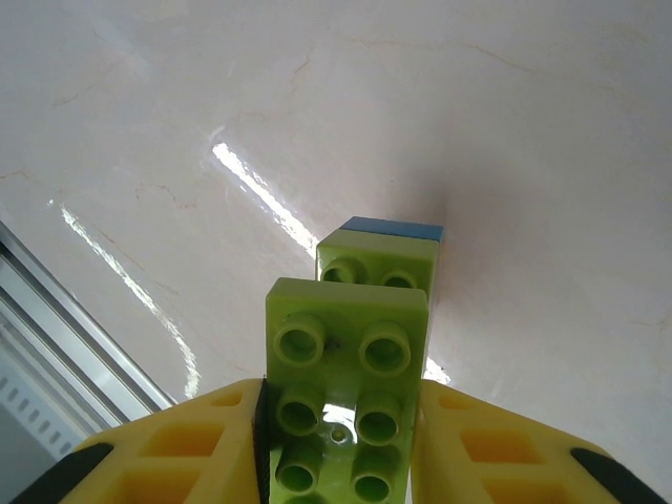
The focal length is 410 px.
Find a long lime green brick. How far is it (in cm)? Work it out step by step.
Location: (347, 343)
Opposite edges: (269, 391), (418, 391)
Apparent span = 418 - 269 = 149 px
True span ~ 3.1 cm
Distance = focal length * true span / apparent span = 410 * 3.1 / 149 = 8.5 cm
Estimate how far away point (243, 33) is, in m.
0.178
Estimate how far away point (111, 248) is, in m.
0.234
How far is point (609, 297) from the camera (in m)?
0.166
